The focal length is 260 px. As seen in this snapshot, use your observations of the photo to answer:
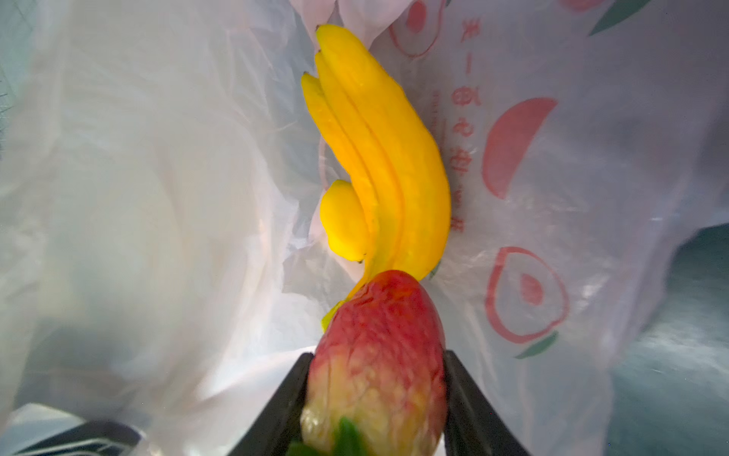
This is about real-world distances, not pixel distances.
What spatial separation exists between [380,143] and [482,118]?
65 mm

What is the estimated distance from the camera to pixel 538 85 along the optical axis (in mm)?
132

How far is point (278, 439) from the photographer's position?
6.9cm

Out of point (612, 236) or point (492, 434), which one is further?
point (612, 236)

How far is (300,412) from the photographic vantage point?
0.081 metres

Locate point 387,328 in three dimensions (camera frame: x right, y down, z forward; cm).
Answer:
(0.7, 3.1, 8.4)

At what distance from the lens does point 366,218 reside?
0.194 m

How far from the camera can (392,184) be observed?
0.176 meters

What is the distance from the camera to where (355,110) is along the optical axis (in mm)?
177

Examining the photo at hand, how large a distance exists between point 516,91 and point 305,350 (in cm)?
34.0

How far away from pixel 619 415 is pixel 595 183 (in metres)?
0.127

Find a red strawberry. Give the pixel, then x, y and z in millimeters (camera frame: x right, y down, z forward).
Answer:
[379, 335], at (4, 32, 81)

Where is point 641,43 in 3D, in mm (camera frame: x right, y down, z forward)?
(113, -70, 104)

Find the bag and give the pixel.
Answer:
[158,197]

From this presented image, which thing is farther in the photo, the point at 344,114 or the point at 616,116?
the point at 344,114

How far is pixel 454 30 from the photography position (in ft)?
0.526

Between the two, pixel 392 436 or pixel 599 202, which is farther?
pixel 599 202

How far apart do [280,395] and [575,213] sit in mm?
159

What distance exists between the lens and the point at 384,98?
6.58 inches
